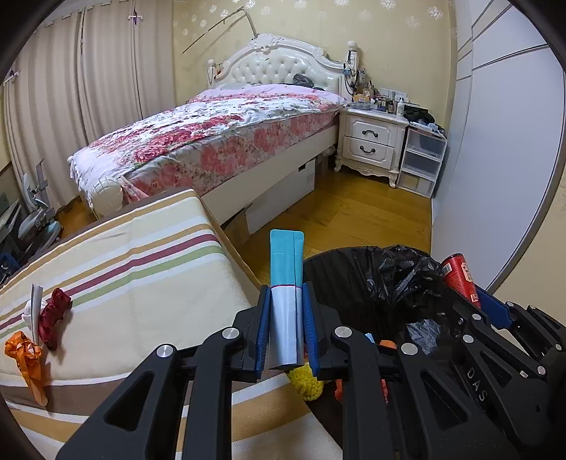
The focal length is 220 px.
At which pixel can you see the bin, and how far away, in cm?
(339, 262), 29.4 cm

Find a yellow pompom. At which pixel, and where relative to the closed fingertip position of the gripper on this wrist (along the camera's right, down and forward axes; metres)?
[307,383], offset (0.027, 0.141, 0.088)

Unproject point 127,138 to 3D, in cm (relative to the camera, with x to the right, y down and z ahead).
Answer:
(-74.8, -47.1, 74.3)

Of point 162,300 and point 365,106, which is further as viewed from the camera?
point 365,106

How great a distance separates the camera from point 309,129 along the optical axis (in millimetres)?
1173

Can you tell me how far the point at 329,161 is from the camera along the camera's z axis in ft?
5.72

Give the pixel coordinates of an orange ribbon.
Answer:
(26, 357)

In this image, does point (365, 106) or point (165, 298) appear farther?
point (365, 106)

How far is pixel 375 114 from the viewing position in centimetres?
132.5

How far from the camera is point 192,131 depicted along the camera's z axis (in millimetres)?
643

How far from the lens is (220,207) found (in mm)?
827

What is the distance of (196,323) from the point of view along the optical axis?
0.14 meters

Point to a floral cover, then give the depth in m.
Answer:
(212,134), 0.662 m

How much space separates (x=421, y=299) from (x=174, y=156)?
69.3cm

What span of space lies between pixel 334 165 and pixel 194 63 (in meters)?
2.55

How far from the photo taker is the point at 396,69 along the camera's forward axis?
126.9 cm

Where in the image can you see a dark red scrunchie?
(53,314)

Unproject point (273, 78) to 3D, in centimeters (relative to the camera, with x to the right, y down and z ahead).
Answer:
(-12.7, -164.1, 178.9)

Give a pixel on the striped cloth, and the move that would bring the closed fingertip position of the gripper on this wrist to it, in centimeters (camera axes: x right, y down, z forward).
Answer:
[141, 283], offset (-13.6, 0.8, 3.8)

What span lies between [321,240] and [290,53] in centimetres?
187.7

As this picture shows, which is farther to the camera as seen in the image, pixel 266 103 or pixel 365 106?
pixel 365 106

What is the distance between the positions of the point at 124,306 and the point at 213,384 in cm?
15.9

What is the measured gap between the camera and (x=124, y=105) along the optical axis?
174.5 centimetres
